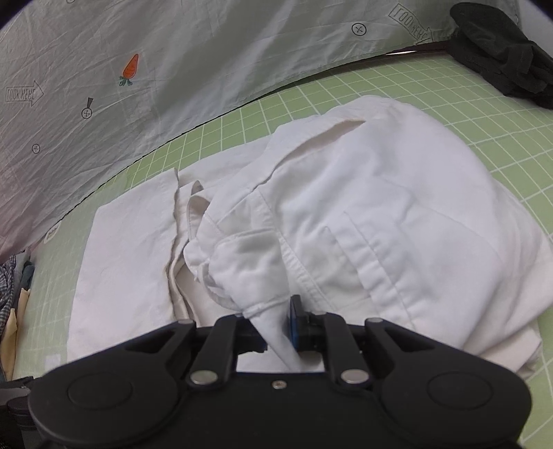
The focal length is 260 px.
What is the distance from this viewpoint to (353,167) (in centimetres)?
17.0

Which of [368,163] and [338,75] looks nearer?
[368,163]

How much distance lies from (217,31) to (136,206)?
0.333 meters

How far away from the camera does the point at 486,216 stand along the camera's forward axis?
0.376 feet

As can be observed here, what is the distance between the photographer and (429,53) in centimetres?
39.3

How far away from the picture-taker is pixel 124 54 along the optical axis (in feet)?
1.074

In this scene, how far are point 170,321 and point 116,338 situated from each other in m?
0.074

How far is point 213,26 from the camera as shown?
12.70 inches

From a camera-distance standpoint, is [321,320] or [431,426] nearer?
[431,426]

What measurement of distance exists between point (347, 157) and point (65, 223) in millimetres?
637

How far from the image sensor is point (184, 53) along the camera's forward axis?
35.4cm

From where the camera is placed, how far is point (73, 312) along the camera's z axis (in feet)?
0.768

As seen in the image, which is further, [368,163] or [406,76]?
[406,76]

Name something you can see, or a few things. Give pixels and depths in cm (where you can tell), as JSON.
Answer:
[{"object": "shirt", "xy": [379, 220], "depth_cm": 13.7}, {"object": "dark garment", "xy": [501, 51]}]

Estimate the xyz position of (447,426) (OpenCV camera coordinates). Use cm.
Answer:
(3.3, 3.7, 3.4)

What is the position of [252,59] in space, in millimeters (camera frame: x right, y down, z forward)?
(-56, -329, 381)

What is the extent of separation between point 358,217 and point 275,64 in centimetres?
39.9

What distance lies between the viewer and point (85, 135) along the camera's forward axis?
1.372ft
